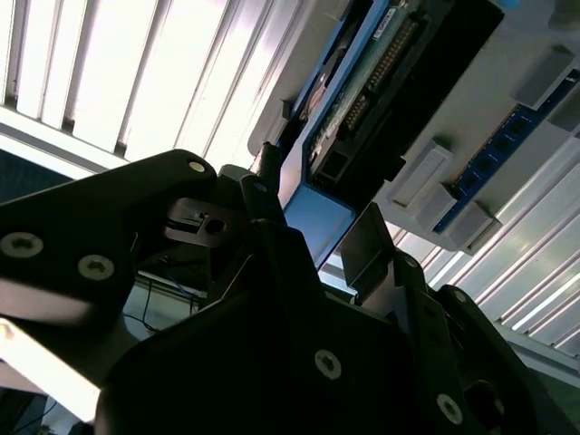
I want to know how far point x=519, y=89 is from the camera. Give it in mm.
242
Do you think point x=319, y=188 or point x=449, y=206 is closer to the camera?
point x=319, y=188
For my depth test, please say which of point x=535, y=143 and point x=175, y=179 is the farther object.
point x=535, y=143
Between point x=535, y=143 and point x=175, y=179, what's the distance, in mm?
272
Along the viewing direction, how far away is point x=474, y=327, in mm?
104
If I'm looking through this camera, how far away is point x=154, y=169, in mm?
98
